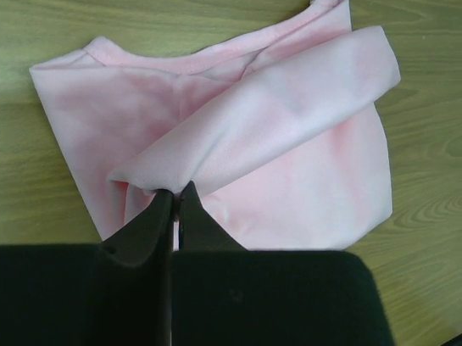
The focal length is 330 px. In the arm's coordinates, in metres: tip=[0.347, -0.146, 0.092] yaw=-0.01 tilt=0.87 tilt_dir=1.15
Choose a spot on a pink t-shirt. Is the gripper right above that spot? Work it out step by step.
Pink t-shirt: pixel (275, 125)
Going straight down, the gripper lands at: (132, 164)
Error right in the image ≈ 0.060 m
Error up in the image ≈ 0.027 m
Image right, in the arm's axes = (cos(yaw), sin(yaw)) = (cos(-0.01), sin(-0.01)) = (1.000, -0.010)
Image up, in the arm's axes = (-sin(yaw), cos(yaw)) = (0.010, 1.000)
Move = error right × image right + error up × image up = 0.060 × (1.000, -0.010) + 0.027 × (0.010, 1.000) = (0.060, 0.026) m
Target = tip + move = (0.347, -0.146) + (0.060, 0.026) = (0.407, -0.120) m
Length of the move = √(0.060² + 0.026²) = 0.065 m
Lined up (within 0.02 m)? 0.065 ≥ 0.02, so no
